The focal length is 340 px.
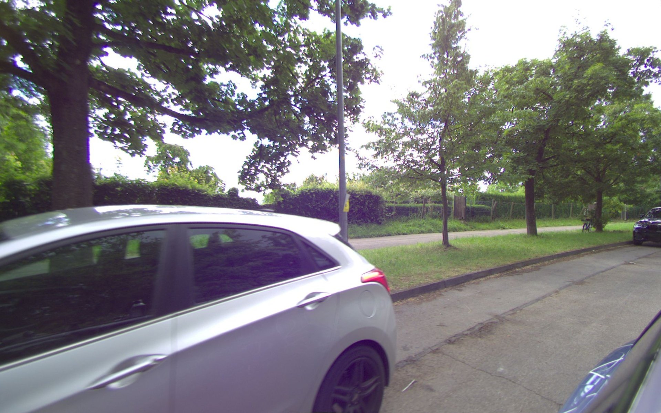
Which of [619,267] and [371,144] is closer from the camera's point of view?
[619,267]

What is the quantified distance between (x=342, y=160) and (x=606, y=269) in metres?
7.32

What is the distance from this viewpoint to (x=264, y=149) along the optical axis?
7985 millimetres

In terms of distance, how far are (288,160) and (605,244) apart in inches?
490

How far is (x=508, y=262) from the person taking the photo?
8.39m

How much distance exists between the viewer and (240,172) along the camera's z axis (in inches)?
313

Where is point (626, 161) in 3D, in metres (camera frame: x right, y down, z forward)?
(13.48, -1.80, 15.37)

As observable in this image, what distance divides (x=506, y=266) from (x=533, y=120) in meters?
7.38

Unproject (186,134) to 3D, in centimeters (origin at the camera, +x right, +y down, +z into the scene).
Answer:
(-257, -122, 631)

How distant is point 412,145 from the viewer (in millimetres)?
9917

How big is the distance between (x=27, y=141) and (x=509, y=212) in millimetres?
32082

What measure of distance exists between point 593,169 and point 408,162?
1573 centimetres

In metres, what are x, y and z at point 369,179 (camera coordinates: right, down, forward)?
(1.51, -0.78, 11.78)

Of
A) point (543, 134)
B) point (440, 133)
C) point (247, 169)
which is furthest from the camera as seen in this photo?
point (543, 134)

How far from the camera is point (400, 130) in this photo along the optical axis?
1006cm

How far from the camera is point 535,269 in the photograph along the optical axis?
817 cm

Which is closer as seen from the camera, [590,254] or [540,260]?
[540,260]

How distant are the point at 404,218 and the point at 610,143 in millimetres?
10469

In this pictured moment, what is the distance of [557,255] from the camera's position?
10.0m

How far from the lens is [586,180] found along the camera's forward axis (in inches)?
738

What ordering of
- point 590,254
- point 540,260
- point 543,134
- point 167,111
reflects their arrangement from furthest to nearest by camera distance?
point 543,134 > point 590,254 > point 540,260 > point 167,111

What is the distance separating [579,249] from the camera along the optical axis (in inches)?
437

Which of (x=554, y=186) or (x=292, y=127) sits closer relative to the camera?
(x=292, y=127)
